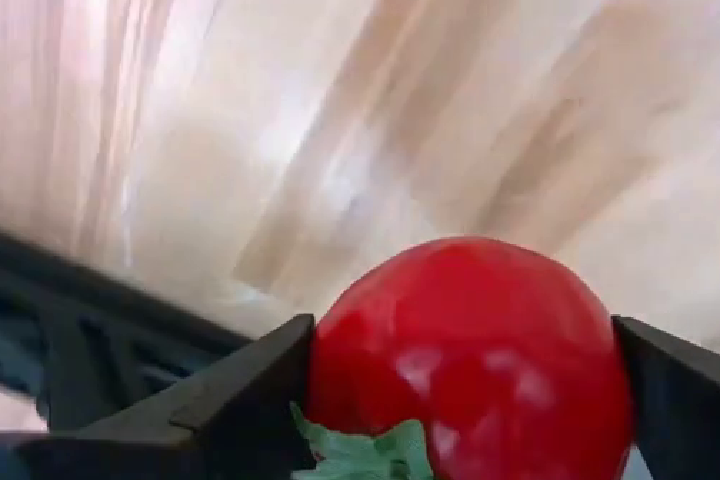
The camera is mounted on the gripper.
> Fingertips to the red tomato at 470,367, what's the distance? (Unit: m)
The red tomato at 470,367 sits 0.033 meters from the gripper's fingertips.
